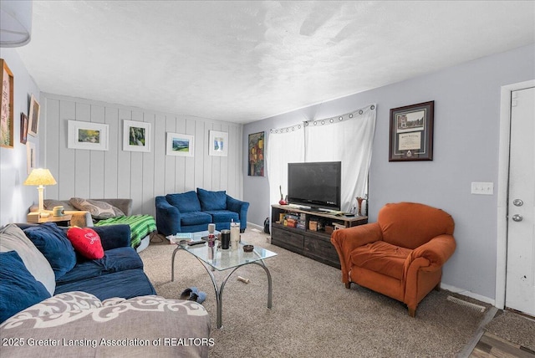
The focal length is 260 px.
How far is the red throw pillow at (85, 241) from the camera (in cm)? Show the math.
Opposite edges: (76, 226), (98, 259)
Physical size ≈ 35.7 cm
Size in pixels = sqrt((98 - 76)^2 + (259 - 226)^2) = 40 px
Depth = focal length * physical size / size in pixels = 260 * 35.7 / 40 = 232.1 cm
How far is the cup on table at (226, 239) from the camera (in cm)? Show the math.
Opposite edges: (225, 229), (225, 249)
Physical size ≈ 20.5 cm
Size in pixels = 249 - 229 = 20 px
Depth = focal length * physical size / size in pixels = 260 * 20.5 / 20 = 266.5 cm
